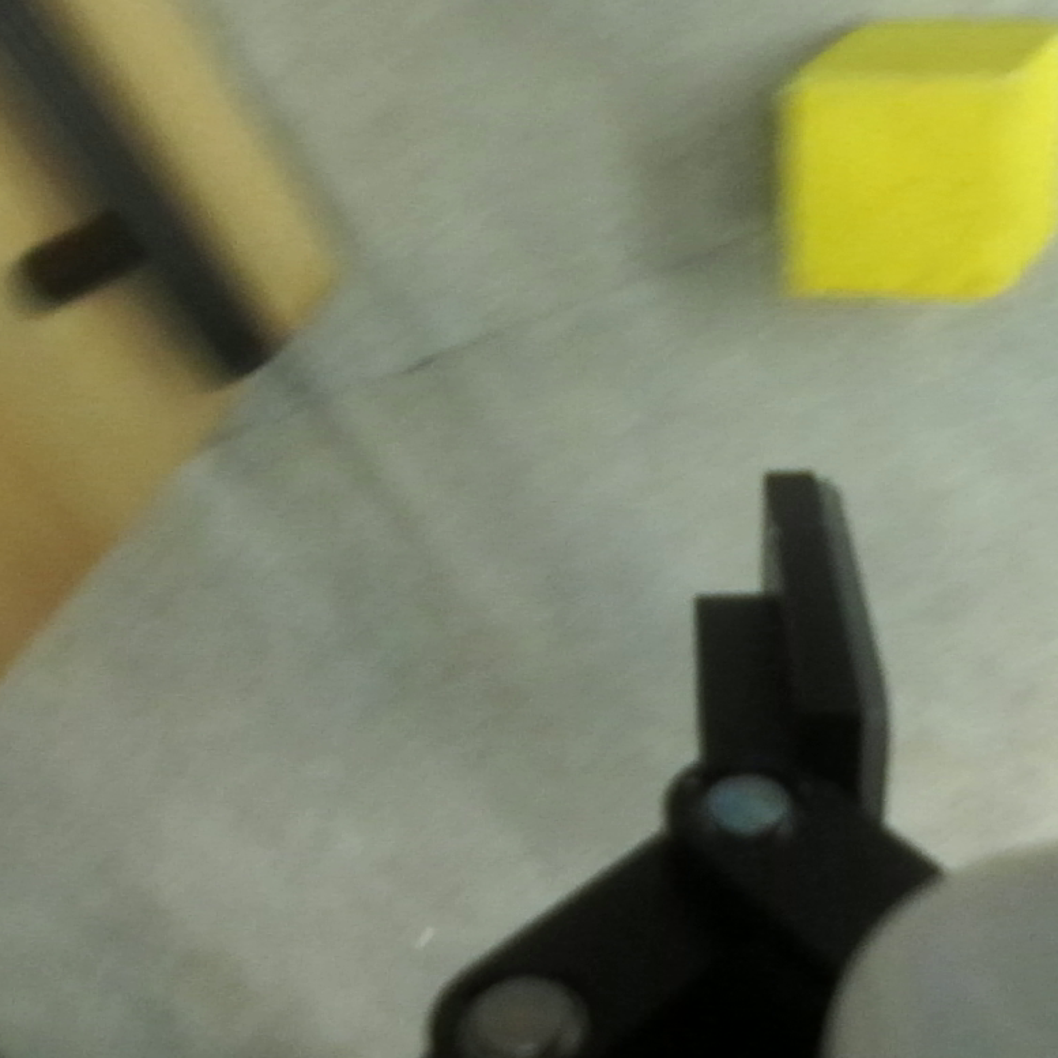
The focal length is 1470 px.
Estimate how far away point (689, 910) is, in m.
0.104
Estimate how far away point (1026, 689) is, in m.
0.351
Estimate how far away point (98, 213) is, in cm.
23.0
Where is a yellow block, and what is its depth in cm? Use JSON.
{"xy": [929, 162], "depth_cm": 24.7}
